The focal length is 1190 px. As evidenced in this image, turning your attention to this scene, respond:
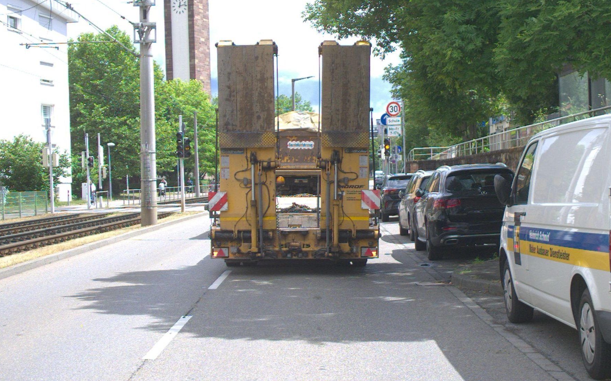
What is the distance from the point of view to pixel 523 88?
12829 millimetres

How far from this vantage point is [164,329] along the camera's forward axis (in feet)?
39.2

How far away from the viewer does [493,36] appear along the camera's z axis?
45.9 feet

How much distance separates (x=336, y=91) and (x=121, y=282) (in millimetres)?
4160

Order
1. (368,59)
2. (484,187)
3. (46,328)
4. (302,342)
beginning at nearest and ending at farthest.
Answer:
(302,342), (46,328), (368,59), (484,187)

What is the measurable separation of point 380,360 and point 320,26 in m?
10.8

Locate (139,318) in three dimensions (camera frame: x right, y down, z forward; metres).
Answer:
(-1.81, 1.38, 12.94)

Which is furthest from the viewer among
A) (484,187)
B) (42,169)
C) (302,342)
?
(42,169)

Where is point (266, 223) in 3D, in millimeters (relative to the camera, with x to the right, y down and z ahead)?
(-566, 486, 17420)

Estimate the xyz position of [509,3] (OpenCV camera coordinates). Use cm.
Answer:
(239, -217, 1391)

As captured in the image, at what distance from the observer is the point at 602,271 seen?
8387mm

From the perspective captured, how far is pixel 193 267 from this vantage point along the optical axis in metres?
20.3

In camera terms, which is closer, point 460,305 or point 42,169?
point 460,305

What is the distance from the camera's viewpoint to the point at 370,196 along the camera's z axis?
56.2 ft

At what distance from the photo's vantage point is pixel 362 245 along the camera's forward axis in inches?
691

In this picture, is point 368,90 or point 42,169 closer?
point 368,90

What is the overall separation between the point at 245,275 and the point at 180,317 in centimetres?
549

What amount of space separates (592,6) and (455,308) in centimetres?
377

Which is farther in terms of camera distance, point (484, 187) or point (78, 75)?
point (78, 75)

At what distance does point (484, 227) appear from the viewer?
65.3 ft

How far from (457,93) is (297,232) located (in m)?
3.12

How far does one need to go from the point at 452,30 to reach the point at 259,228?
15.4ft

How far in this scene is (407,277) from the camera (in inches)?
703
